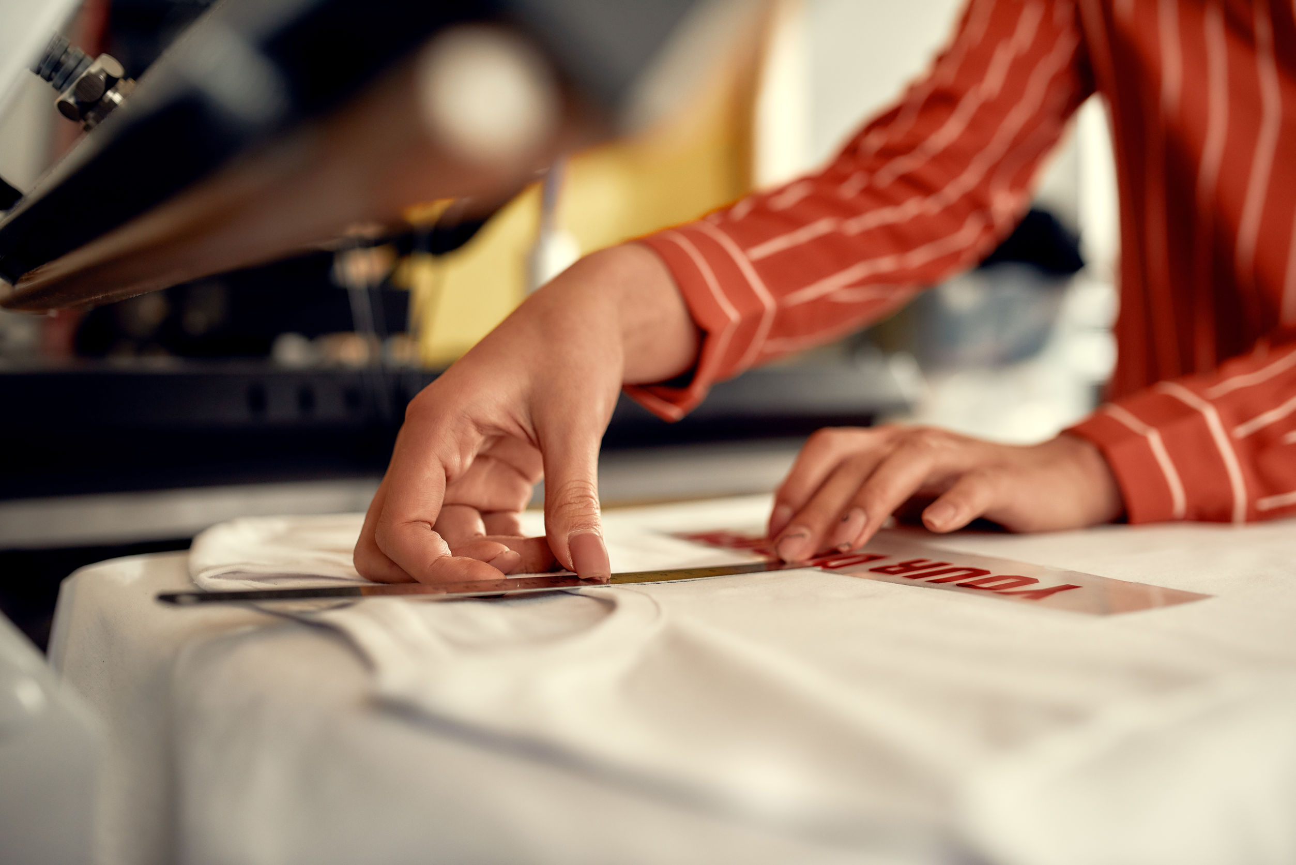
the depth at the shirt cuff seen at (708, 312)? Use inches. roughly 20.7 inches
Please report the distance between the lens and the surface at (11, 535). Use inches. roughly 29.1 inches
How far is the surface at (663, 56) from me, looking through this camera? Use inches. roughly 7.4 inches
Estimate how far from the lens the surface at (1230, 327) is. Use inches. roughly 25.5 inches
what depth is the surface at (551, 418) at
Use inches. roughly 16.1 inches
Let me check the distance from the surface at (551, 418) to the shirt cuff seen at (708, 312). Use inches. roughly 5.7 inches
